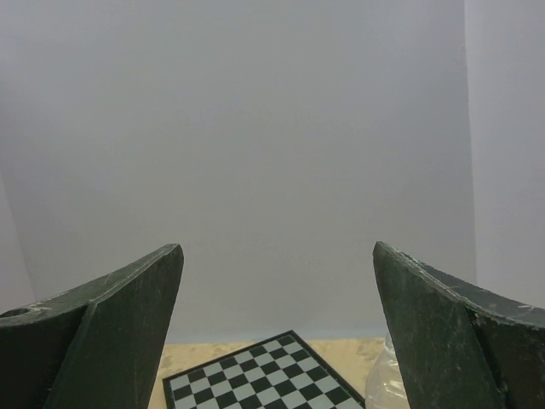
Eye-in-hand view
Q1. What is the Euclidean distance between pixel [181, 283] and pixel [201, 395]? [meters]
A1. As the crow flies, pixel [181, 283] to pixel [201, 395] is 0.310 meters.

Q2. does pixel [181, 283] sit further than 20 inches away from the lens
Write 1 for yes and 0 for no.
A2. 1

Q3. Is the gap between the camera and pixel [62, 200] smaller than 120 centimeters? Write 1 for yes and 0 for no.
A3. 1

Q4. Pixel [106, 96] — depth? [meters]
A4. The estimated depth of pixel [106, 96] from the camera is 0.816 meters.

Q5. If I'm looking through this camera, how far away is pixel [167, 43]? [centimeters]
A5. In this image, the depth of pixel [167, 43] is roughly 76.7 centimeters.

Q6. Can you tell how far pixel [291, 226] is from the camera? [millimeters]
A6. Measured from the camera, pixel [291, 226] is 804 millimeters away.

